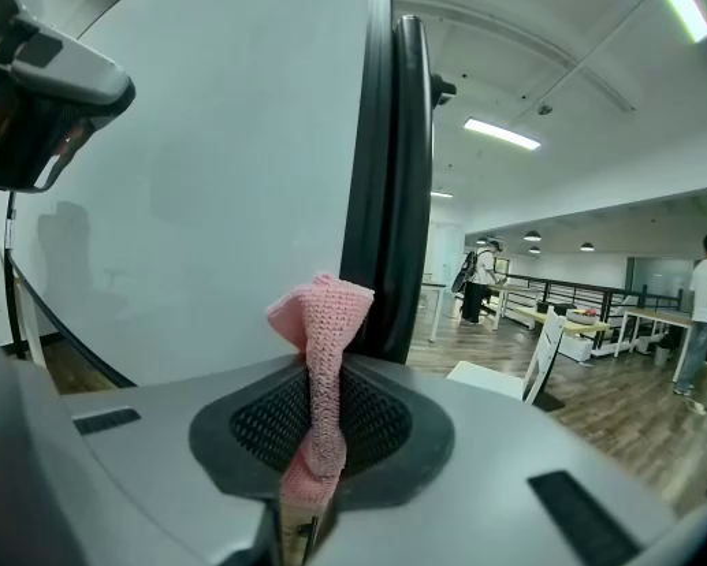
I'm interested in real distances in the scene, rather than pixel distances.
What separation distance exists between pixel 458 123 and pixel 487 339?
3.619m

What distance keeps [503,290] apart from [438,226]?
2.378m

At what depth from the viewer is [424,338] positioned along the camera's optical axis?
274.9 centimetres

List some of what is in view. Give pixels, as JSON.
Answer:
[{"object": "cloth", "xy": [323, 323]}]

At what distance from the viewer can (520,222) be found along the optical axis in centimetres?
371.3

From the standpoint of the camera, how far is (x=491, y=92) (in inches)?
79.09

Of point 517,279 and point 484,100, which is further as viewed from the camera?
point 517,279

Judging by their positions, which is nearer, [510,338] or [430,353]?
[430,353]

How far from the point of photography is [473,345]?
2.617 metres

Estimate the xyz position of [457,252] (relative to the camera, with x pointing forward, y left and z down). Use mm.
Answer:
(4878, -2584, -711)

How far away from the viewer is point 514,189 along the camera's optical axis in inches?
155.73

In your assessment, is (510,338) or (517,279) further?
(517,279)

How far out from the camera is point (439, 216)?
4.999m

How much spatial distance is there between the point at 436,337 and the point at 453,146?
3.746m

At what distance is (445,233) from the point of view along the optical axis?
4.984 meters

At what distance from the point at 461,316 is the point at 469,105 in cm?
369.2

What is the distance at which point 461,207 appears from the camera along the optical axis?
15.368 ft

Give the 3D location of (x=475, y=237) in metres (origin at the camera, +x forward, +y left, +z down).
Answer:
(4.741, -3.040, -1.062)
